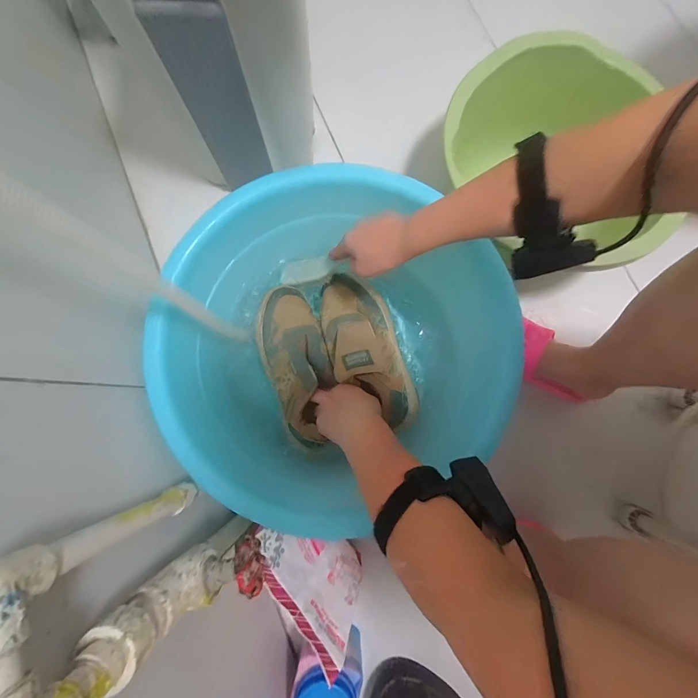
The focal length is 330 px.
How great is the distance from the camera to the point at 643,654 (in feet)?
0.520

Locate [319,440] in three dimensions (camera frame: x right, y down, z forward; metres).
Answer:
(-0.041, 0.126, 0.454)

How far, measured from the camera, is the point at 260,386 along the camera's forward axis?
0.512 meters

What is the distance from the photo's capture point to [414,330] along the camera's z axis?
1.748 ft

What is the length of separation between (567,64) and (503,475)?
639 millimetres

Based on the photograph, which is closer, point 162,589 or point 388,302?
point 162,589

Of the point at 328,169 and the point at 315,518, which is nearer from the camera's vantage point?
the point at 315,518

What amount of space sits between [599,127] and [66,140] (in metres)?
0.798

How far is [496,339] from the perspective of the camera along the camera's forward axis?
0.471 m

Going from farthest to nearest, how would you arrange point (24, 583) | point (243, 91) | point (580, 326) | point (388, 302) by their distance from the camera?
point (580, 326) → point (388, 302) → point (243, 91) → point (24, 583)

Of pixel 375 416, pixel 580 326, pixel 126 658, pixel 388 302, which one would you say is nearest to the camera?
pixel 126 658

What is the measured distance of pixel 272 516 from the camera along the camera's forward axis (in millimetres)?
370

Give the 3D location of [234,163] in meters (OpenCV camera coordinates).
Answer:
(-0.184, -0.299, 0.531)

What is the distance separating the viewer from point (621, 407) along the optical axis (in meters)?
0.559

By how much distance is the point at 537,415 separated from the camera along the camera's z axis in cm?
59.4

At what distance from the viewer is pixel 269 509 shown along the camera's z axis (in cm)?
37.6

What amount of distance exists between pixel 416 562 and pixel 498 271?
0.371 metres

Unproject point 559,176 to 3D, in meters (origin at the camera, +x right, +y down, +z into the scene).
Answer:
(0.166, -0.136, 0.260)

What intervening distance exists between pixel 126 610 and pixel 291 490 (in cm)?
20.1

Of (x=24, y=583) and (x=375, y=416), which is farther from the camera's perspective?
(x=375, y=416)

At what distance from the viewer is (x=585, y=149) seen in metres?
0.242

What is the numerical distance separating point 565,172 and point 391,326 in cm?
28.7

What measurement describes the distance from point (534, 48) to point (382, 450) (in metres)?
0.613
